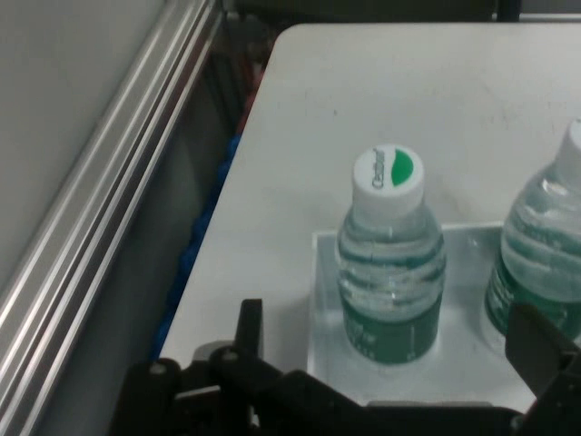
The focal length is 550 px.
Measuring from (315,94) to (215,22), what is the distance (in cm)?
31.9

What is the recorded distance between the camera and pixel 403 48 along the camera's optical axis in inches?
23.24

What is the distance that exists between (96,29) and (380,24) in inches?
13.17

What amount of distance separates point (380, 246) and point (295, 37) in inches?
16.49

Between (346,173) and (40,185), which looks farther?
(40,185)

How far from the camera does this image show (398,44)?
0.596m

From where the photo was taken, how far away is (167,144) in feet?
2.303

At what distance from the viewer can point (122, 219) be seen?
0.613 metres

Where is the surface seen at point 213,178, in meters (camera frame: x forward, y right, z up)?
(0.978, -0.138, 0.069)

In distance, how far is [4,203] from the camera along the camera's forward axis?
0.537 metres

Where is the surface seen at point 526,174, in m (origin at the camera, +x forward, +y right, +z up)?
(0.467, 0.198, 0.036)

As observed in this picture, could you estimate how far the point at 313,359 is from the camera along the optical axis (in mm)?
315

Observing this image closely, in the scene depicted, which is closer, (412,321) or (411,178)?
(411,178)

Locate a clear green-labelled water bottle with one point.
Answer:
(389,273)

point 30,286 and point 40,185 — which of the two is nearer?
point 30,286

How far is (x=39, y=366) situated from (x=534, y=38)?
0.575 meters

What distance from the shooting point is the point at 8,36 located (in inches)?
20.79

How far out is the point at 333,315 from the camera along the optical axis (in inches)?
16.24
